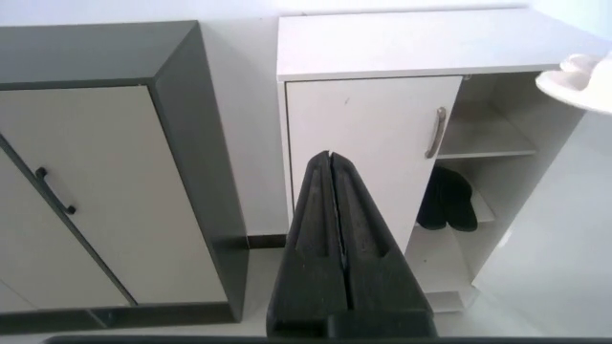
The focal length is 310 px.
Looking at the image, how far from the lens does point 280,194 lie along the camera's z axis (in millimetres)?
994

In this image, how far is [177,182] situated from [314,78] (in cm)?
31.6

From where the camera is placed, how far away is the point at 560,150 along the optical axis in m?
0.60

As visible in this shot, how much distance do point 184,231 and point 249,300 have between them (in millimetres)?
460

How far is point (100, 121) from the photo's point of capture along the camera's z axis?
488 mm

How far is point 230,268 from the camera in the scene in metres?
0.87

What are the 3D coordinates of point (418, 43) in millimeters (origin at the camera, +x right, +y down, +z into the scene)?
(192, -223, 528)

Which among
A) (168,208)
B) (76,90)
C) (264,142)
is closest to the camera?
(76,90)

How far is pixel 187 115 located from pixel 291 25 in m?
0.26

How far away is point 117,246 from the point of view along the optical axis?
27.14 inches

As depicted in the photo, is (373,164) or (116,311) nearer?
(373,164)

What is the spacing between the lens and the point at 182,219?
2.099ft

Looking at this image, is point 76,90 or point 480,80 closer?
point 76,90

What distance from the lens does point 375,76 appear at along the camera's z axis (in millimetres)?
457

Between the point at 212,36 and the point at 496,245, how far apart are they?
83.9 cm

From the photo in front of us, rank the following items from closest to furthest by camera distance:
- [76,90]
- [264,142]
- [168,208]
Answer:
[76,90]
[168,208]
[264,142]

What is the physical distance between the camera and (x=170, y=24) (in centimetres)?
63.8

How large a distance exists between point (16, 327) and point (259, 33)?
3.635 feet

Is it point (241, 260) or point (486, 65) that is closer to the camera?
point (486, 65)

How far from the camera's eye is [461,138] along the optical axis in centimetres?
67.1

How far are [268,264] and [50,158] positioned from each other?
2.410 feet

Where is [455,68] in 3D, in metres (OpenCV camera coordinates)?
(0.222, -0.158, 0.460)

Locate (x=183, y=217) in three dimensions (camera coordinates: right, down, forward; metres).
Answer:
(-0.248, 0.086, 0.638)
